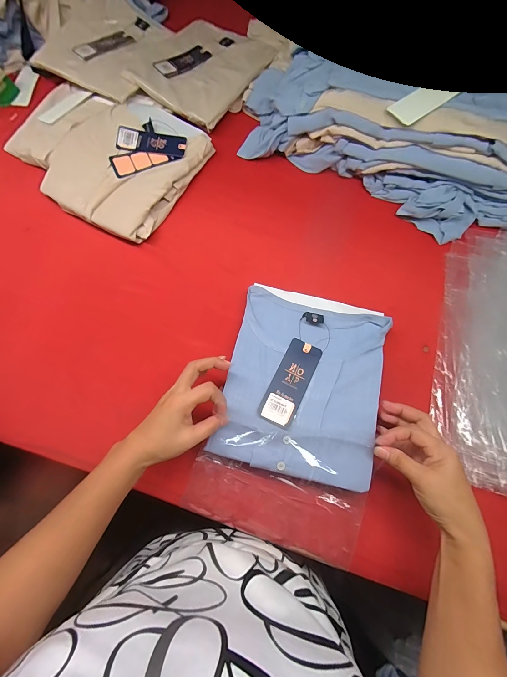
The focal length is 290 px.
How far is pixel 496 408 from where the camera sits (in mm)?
408

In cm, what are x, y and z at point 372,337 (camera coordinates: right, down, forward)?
(17.0, -0.1, 41.7)

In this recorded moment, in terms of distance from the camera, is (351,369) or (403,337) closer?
(351,369)

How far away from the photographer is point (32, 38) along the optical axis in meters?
0.618

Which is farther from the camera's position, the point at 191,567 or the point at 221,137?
the point at 221,137

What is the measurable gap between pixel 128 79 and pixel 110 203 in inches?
11.28

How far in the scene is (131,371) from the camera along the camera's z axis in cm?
45.6

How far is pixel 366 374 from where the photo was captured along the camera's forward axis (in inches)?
15.65

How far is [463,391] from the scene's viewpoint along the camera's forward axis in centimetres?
42.1

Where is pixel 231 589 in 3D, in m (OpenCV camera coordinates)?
(-0.018, 0.208, 0.241)

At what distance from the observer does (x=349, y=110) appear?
470 millimetres

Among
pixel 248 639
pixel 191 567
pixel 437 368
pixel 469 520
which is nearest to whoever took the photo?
pixel 248 639

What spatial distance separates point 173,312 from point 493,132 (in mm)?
572

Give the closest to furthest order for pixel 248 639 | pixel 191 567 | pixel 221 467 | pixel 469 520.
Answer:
pixel 248 639
pixel 191 567
pixel 469 520
pixel 221 467

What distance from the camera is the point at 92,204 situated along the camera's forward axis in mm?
496

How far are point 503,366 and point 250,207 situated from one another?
1.583ft

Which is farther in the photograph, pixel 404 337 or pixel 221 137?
pixel 221 137

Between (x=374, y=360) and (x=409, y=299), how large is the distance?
148mm

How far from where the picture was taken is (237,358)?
0.406 m

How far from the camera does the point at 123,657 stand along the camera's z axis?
0.549ft

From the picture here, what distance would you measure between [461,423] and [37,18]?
1.095 m

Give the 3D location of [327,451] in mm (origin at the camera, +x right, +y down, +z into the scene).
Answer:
(92, 140, 361)

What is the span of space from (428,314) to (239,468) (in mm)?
371
